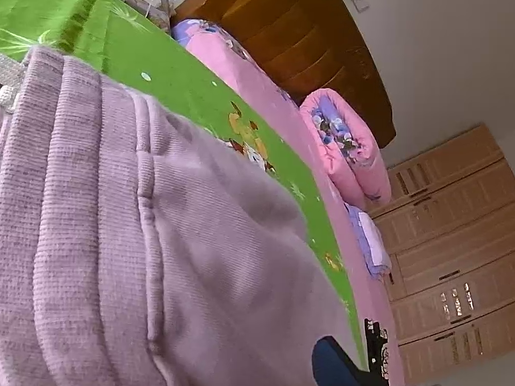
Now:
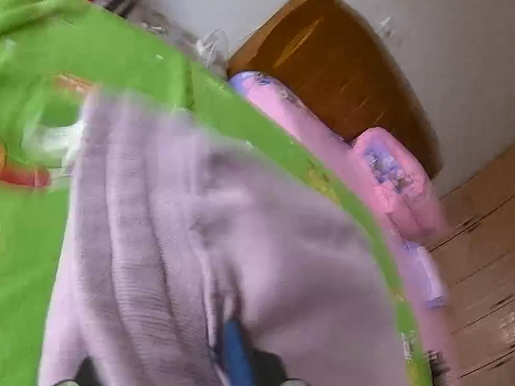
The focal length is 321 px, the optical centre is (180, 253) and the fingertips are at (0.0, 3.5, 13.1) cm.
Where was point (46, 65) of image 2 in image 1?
out of view
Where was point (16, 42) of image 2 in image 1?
out of view
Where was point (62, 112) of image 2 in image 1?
out of view
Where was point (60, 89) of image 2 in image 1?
out of view
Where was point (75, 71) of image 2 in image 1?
out of view
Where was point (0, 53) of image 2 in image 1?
out of view
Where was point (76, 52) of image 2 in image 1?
out of view
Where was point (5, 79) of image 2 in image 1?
out of view
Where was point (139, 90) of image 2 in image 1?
[4, 18]
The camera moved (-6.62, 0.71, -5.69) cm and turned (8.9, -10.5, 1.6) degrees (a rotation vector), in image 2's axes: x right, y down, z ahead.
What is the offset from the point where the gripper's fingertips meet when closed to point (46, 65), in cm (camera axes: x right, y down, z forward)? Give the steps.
Match in image 1: out of view, so can't triangulate
Estimated depth ~ 21.0 cm
Right of the camera ~ -10.9 cm
Down from the camera ~ -15.3 cm
Offset = (right, down, depth) - fingertips = (-10.9, -15.3, 21.0) - (0.0, 3.5, 13.1) = (-10.9, -18.8, 7.9) cm
Would closing now pinch that exact spot? no
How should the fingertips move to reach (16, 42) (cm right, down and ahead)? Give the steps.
Match in image 1: out of view, so can't triangulate
Estimated depth ~ 20.1 cm
Right of the camera ~ -14.0 cm
Down from the camera ~ -18.0 cm
Offset = (right, down, depth) - fingertips = (-14.0, -18.0, 20.1) - (0.0, 3.5, 13.1) = (-14.0, -21.5, 7.0) cm
Would closing now pinch that exact spot? no
